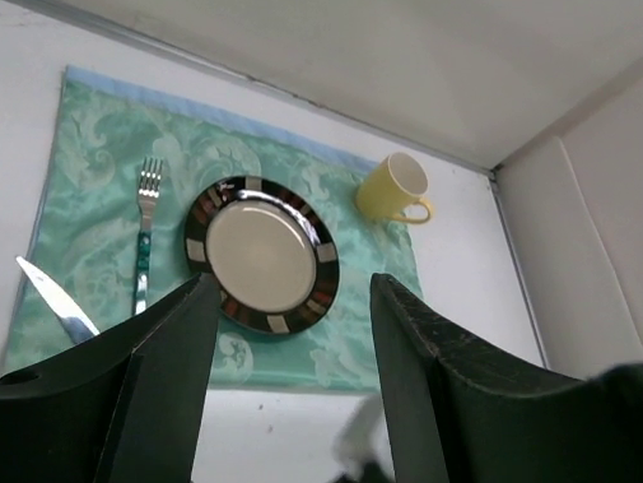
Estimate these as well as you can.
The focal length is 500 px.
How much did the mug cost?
Can't tell from the photo.
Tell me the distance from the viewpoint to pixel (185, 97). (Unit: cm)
70.3 cm
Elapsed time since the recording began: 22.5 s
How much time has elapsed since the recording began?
22.5 s
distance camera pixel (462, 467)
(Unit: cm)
6.5 cm
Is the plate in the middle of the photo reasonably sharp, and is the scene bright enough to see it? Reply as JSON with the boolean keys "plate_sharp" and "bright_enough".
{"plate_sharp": true, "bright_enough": true}
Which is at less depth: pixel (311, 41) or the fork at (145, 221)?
The fork at (145, 221)
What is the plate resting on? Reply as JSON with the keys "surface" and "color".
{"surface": "patterned placemat", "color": "green"}
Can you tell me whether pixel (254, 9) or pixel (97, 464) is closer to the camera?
Pixel (97, 464)
